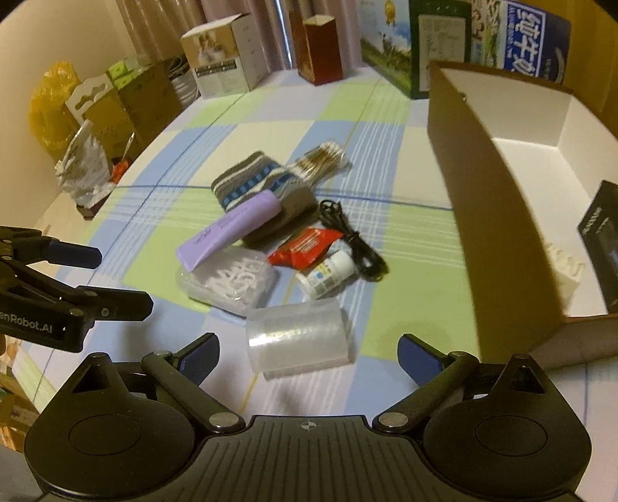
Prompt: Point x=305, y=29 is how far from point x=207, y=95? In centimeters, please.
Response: 29.7

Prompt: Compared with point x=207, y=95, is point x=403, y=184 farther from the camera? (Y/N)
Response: N

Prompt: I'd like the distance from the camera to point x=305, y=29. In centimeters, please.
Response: 40.4

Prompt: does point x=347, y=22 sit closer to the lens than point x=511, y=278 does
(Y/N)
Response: N

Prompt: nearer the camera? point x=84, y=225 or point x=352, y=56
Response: point x=352, y=56

